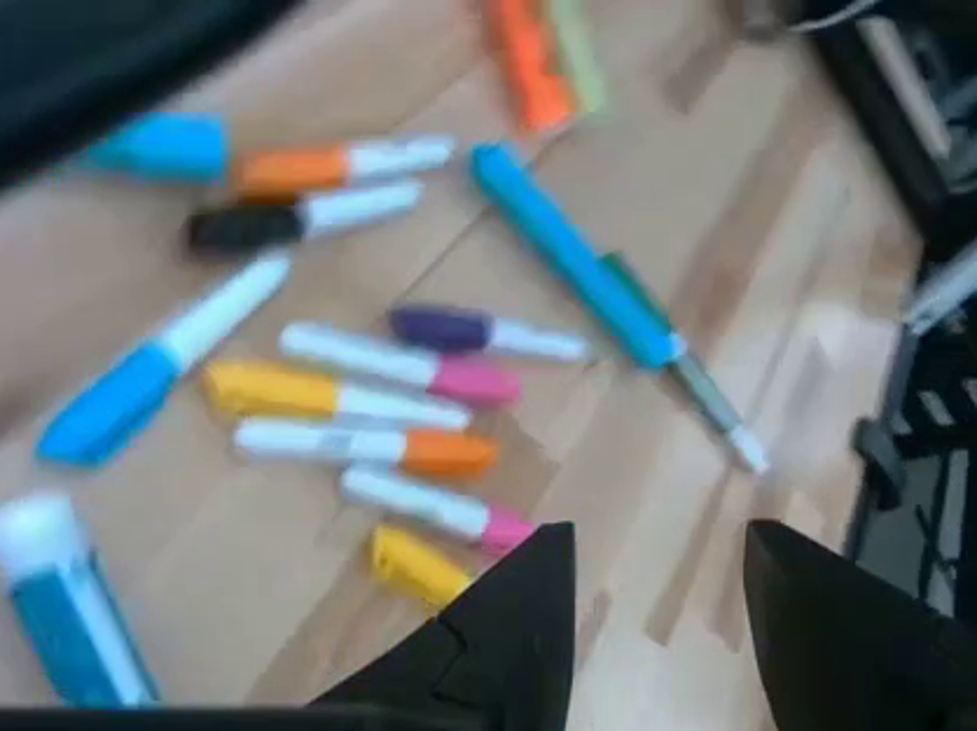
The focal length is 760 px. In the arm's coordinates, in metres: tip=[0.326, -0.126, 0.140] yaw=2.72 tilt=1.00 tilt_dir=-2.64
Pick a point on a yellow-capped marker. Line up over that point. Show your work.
Yellow-capped marker: pixel (414, 568)
Where the gripper would land: (271, 644)
Error right in the image ≈ 0.039 m
Error up in the image ≈ 0.026 m
Image right, in the arm's axes = (cos(yaw), sin(yaw)) = (cos(2.72), sin(2.72)) = (-0.912, 0.409)
Image up, in the arm's axes = (-sin(yaw), cos(yaw)) = (-0.409, -0.912)
Move = error right · image right + error up · image up = 0.039 · (-0.912, 0.409) + 0.026 · (-0.409, -0.912) = (-0.046, -0.008) m
Target = tip + move = (0.326, -0.126) + (-0.046, -0.008) = (0.280, -0.134) m
Length of the move = √((-0.046)² + (-0.008)²) = 0.047 m
Lined up already (within 0.02 m)? 0.047 ≥ 0.02, so no
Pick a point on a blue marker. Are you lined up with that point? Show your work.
Blue marker: pixel (122, 398)
Where the gripper would land: (271, 644)
Error right in the image ≈ -0.052 m
Error up in the image ≈ 0.055 m
Image right, in the arm's axes = (cos(yaw), sin(yaw)) = (cos(2.72), sin(2.72)) = (-0.912, 0.409)
Image up, in the arm's axes = (-sin(yaw), cos(yaw)) = (-0.409, -0.912)
Move = error right · image right + error up · image up = -0.052 · (-0.912, 0.409) + 0.055 · (-0.409, -0.912) = (0.025, -0.071) m
Target = tip + move = (0.326, -0.126) + (0.025, -0.071) = (0.351, -0.197) m
Length of the move = √(0.025² + (-0.071)²) = 0.075 m
Lined up (within 0.02 m)? 0.075 ≥ 0.02, so no
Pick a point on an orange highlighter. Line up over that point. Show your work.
Orange highlighter: pixel (529, 47)
Where the gripper would land: (271, 644)
Error right in the image ≈ 0.060 m
Error up in the image ≈ 0.254 m
Image right, in the arm's axes = (cos(yaw), sin(yaw)) = (cos(2.72), sin(2.72)) = (-0.912, 0.409)
Image up, in the arm's axes = (-sin(yaw), cos(yaw)) = (-0.409, -0.912)
Move = error right · image right + error up · image up = 0.060 · (-0.912, 0.409) + 0.254 · (-0.409, -0.912) = (-0.159, -0.207) m
Target = tip + move = (0.326, -0.126) + (-0.159, -0.207) = (0.167, -0.333) m
Length of the move = √((-0.159)² + (-0.207)²) = 0.261 m
Lined up already (within 0.02 m)? 0.261 ≥ 0.02, so no
